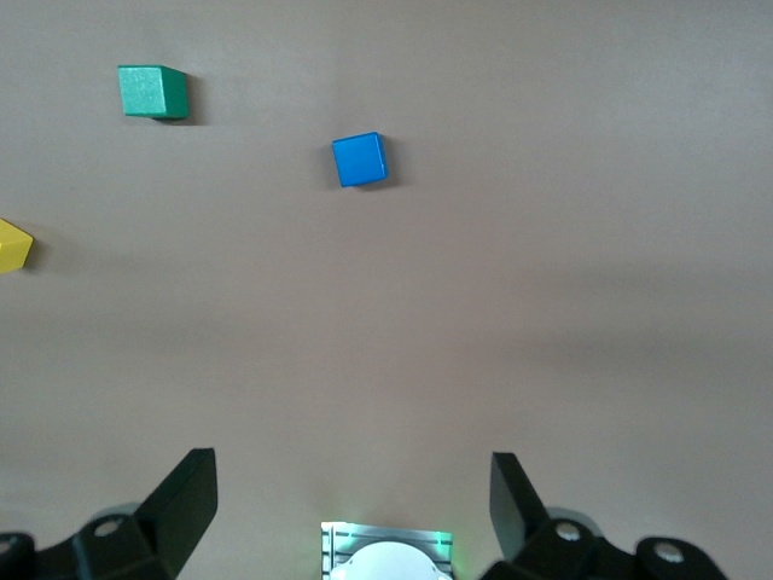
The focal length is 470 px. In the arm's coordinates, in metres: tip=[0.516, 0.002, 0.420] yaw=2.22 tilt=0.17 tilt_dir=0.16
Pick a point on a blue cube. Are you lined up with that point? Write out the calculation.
Blue cube: pixel (360, 160)
Spot straight below the gripper: (405, 249)
Offset right in the image ≈ -0.045 m
Offset up in the image ≈ 0.104 m
Image right, in the arm's axes = (cos(yaw), sin(yaw)) = (cos(2.22), sin(2.22)) = (-0.605, 0.797)
Image up, in the arm's axes = (-sin(yaw), cos(yaw)) = (-0.797, -0.605)
Move = offset right × image right + offset up × image up = -0.045 × (-0.605, 0.797) + 0.104 × (-0.797, -0.605) = (-0.056, -0.099) m
New position = tip + move = (0.516, 0.002) + (-0.056, -0.099) = (0.460, -0.097) m
Length of the move = √((-0.056)² + (-0.099)²) = 0.114 m
Lined up (within 0.02 m)? 0.114 ≥ 0.02, so no
